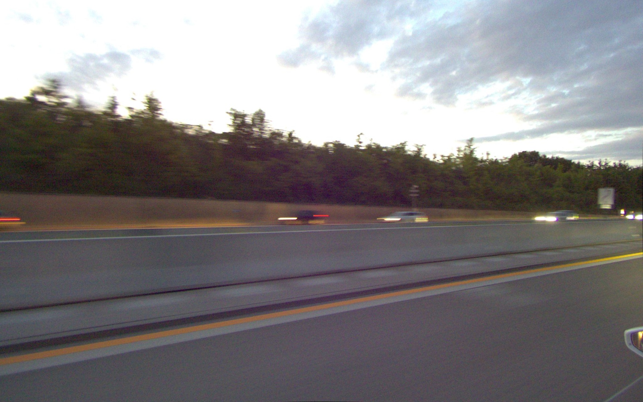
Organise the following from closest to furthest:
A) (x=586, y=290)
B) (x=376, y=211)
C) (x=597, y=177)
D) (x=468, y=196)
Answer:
(x=586, y=290)
(x=376, y=211)
(x=468, y=196)
(x=597, y=177)

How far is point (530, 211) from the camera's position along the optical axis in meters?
59.8

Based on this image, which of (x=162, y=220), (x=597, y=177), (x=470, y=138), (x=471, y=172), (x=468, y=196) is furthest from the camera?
(x=597, y=177)

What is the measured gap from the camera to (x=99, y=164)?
31176mm

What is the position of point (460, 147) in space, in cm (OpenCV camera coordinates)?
(2892, -1137, 6978)

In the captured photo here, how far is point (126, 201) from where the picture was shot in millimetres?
29319

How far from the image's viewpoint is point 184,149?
118 feet

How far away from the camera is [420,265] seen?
7569mm

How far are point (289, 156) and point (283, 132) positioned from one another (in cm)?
488

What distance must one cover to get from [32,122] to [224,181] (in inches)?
687

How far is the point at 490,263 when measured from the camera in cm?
797

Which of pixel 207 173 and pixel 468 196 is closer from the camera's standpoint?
pixel 207 173

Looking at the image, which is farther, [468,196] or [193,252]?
[468,196]

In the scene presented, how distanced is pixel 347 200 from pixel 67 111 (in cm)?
3521

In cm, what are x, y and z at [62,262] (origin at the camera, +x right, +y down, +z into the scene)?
(-355, 77, 448)

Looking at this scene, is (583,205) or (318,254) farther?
(583,205)

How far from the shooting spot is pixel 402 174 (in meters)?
52.3

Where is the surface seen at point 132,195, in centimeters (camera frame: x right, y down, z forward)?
(-1812, -75, 3123)

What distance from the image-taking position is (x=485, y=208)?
183 ft

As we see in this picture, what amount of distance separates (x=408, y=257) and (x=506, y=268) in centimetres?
219

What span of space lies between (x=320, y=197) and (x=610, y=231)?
101ft

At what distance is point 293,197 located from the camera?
3979 centimetres

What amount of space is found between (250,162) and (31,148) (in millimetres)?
20643
